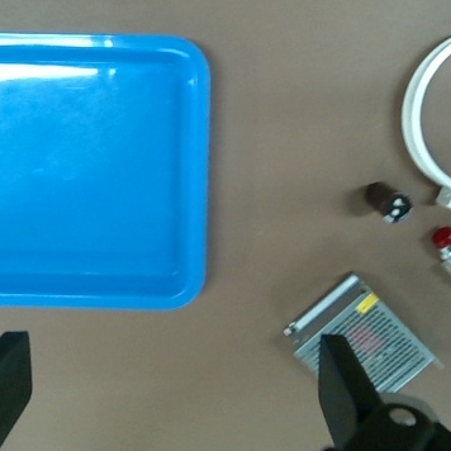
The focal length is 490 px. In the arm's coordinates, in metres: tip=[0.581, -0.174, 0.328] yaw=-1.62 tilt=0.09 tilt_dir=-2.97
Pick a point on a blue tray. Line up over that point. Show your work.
Blue tray: pixel (31, 166)
Where the gripper would land: (188, 185)
Error right in the image ≈ -0.157 m
Error up in the image ≈ 0.016 m
Image right, in the arm's axes = (cos(yaw), sin(yaw)) = (cos(-1.62), sin(-1.62)) = (-0.049, -0.999)
Image up, in the arm's axes = (-sin(yaw), cos(yaw)) = (0.999, -0.049)
Move = error right × image right + error up × image up = -0.157 × (-0.049, -0.999) + 0.016 × (0.999, -0.049) = (0.024, 0.156) m
Target = tip + move = (0.581, -0.174) + (0.024, 0.156) = (0.605, -0.018) m
Length of the move = √(0.024² + 0.156²) = 0.158 m
Lined up already (within 0.02 m)? 0.158 ≥ 0.02, so no
